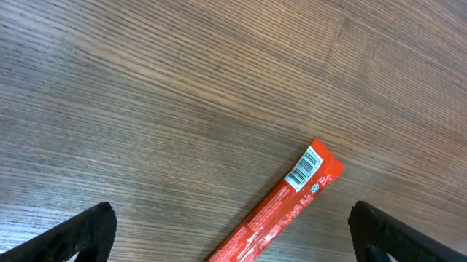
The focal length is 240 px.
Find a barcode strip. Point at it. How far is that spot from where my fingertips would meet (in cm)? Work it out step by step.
Where the fingertips would meet: pixel (231, 214), depth ≈ 9.5 cm
Barcode strip: pixel (309, 164), depth ≈ 17.7 cm
Ahead = object depth - fingertip depth = 17.7 - 9.5 = 8.2 cm
Right of the fingertips ≈ 5.7 cm
Down from the fingertips ≈ -0.9 cm
Straight-line distance = √(ahead² + right² + down²) = √(8.2² + 5.7² + (-0.9)²) = 10.0 cm
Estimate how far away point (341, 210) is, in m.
0.20
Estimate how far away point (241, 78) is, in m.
0.16
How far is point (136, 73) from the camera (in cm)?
14.5
